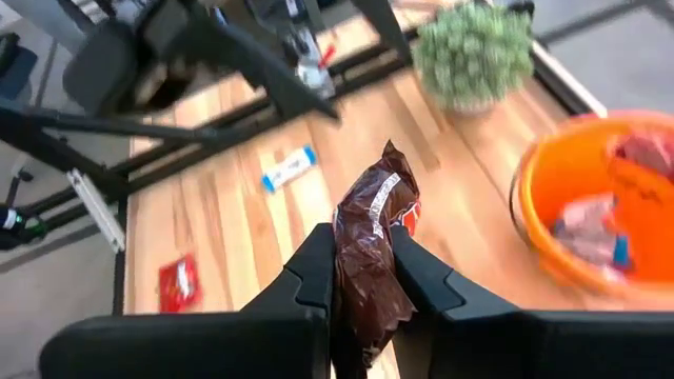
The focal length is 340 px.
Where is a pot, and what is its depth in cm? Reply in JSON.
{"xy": [475, 47], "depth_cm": 41.2}
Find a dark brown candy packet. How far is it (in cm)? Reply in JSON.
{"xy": [371, 226], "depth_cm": 9.0}
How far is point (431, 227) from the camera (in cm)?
46.1
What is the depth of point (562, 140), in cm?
33.1
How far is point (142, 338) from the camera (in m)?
0.035
